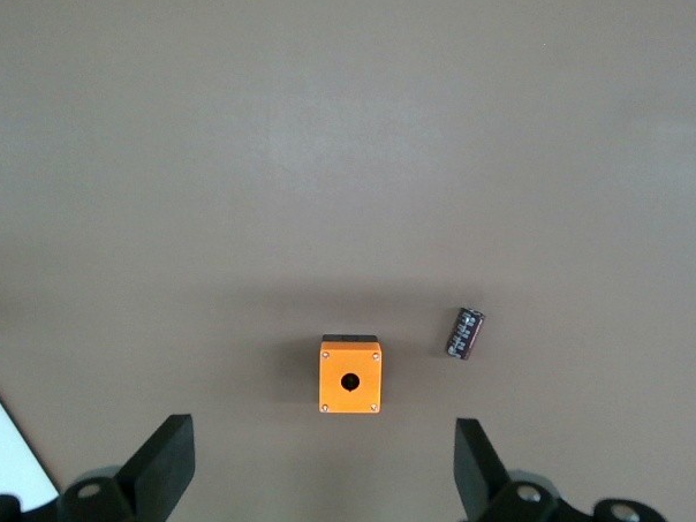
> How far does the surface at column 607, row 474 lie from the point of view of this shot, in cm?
approx. 61.0cm
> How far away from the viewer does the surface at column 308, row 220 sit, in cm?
approx. 55.6cm
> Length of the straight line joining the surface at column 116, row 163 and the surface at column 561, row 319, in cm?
approx. 59.5cm
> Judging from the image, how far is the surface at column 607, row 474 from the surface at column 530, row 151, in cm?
approx. 46.2cm
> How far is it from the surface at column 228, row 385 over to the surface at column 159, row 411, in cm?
approx. 9.9cm
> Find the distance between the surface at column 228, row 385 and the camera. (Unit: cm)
approx. 58.3cm
